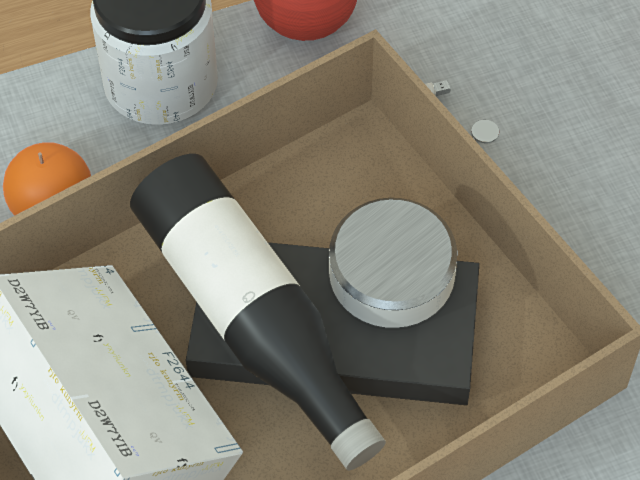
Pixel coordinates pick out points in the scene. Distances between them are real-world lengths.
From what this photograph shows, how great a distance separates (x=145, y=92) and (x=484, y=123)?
0.252 m

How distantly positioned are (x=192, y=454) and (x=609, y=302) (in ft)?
0.929

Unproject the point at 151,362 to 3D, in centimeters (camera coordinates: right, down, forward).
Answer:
(-10.6, 7.7, 102.3)

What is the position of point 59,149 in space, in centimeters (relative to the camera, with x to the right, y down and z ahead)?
(-18.2, -6.3, 113.2)

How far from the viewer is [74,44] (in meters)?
2.343

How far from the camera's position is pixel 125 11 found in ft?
3.716

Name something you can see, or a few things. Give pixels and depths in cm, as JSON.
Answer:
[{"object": "coin", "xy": [485, 131], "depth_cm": 120.4}, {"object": "bottle", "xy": [251, 298], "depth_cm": 102.4}]

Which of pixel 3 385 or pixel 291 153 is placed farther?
pixel 291 153

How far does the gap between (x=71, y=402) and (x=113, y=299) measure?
0.109m

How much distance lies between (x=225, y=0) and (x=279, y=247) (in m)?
1.325

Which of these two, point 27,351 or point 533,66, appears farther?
point 533,66

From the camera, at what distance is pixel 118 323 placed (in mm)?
1035

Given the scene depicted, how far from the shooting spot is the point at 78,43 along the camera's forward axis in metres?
2.344

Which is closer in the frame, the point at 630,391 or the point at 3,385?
the point at 3,385

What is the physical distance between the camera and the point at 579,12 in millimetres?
1270

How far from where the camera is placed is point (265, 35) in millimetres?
1258

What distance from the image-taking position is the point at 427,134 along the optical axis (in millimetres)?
1160

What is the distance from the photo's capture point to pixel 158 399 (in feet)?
3.278
